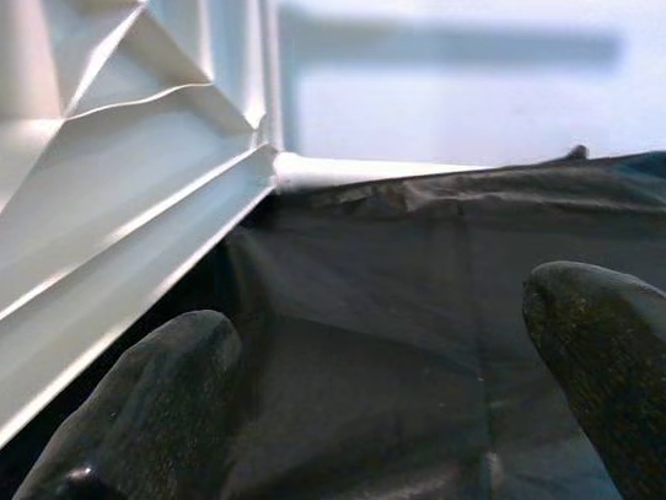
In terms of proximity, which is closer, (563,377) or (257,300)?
(563,377)

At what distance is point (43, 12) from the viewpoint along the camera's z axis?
210 millimetres

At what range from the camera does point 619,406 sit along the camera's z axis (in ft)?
0.233

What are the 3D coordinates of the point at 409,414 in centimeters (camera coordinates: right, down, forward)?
(3.4, 7.2, 21.9)

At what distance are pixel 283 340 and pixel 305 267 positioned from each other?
9.4cm

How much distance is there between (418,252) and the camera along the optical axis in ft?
1.280

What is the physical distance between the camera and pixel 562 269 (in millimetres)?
94

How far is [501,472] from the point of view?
0.616ft

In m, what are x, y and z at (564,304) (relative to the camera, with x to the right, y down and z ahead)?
(0.040, 0.009, 0.086)

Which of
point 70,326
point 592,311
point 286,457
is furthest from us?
point 70,326

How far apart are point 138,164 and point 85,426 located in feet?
0.852

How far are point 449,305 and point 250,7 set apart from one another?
309 millimetres

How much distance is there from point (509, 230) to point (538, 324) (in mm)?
345

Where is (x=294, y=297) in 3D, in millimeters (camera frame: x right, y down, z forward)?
(-24, 31, 318)

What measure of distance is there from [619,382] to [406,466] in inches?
5.40

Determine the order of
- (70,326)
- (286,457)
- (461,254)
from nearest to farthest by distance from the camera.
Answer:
(286,457) → (70,326) → (461,254)

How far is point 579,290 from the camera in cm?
8.5

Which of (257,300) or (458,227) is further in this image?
(458,227)

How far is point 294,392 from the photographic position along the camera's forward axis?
0.763ft

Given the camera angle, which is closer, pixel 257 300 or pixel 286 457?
pixel 286 457

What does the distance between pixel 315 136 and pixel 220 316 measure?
619mm

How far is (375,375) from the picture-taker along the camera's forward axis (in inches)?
9.64

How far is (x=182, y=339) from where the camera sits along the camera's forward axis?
0.082 m
